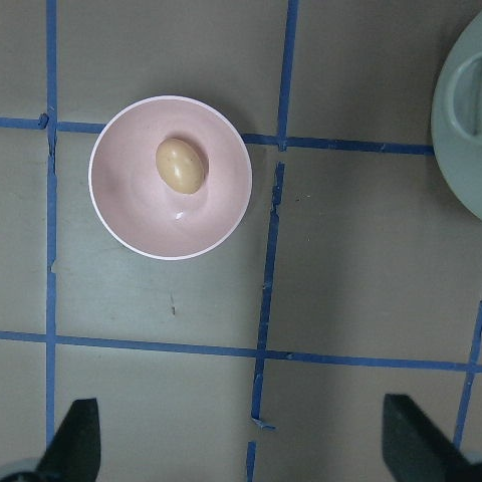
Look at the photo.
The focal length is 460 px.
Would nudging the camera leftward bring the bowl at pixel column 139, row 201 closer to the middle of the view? yes
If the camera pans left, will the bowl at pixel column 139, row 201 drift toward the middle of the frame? yes
